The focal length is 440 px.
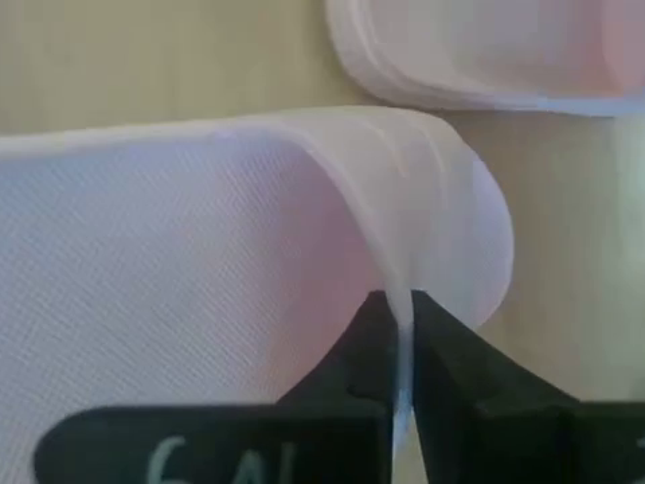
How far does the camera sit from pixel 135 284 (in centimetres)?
14.9

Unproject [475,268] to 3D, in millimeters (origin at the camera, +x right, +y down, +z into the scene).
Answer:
(61, 10, 170)

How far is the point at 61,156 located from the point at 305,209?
0.077 m

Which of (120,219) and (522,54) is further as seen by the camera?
(522,54)

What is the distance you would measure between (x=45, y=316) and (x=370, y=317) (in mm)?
111

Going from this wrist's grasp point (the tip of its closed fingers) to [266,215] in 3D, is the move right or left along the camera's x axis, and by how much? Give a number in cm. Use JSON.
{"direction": "left", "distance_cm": 4.0}

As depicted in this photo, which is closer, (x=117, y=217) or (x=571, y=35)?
(x=117, y=217)

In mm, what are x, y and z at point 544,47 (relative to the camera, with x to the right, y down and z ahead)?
(103, -90, 192)

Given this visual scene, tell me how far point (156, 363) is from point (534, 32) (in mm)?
207

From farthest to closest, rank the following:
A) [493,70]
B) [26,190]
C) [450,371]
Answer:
[493,70] → [26,190] → [450,371]

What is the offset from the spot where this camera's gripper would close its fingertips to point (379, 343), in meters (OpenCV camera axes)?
(-0.012, -0.001, -0.033)

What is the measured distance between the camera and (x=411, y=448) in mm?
197

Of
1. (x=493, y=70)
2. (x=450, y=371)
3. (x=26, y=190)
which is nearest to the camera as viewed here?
(x=450, y=371)

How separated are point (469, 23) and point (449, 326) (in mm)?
153

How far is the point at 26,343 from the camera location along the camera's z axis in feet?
0.468

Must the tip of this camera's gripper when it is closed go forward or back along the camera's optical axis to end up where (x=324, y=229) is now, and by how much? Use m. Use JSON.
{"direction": "forward", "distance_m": 0.045}

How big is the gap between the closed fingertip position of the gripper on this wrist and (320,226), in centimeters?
5.6

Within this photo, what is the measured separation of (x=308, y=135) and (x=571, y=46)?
0.145 meters

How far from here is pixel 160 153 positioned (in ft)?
0.485

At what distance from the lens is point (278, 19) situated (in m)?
0.175

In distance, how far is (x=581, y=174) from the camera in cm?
20.5

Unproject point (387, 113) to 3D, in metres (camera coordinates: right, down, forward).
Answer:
(0.025, -0.050, 0.168)

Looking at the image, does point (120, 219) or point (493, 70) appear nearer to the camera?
point (120, 219)

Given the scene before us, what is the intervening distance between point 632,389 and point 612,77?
168 millimetres

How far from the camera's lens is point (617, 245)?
215 millimetres

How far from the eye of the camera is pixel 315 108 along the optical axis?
7.09 inches

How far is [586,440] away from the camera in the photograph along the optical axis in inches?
1.37
